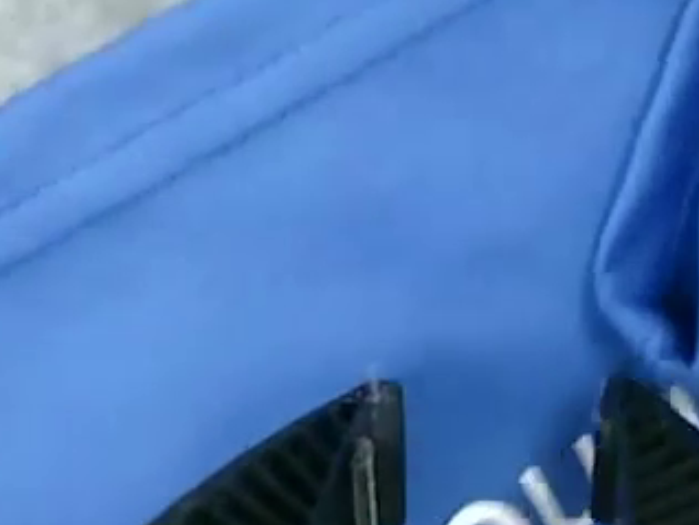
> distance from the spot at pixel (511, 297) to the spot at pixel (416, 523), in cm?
3.5cm
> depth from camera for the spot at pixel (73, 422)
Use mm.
133mm
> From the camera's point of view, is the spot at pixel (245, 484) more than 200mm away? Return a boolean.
False
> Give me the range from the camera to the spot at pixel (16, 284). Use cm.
12.8cm
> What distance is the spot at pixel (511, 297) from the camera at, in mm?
134mm
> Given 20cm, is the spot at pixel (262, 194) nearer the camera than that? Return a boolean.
True
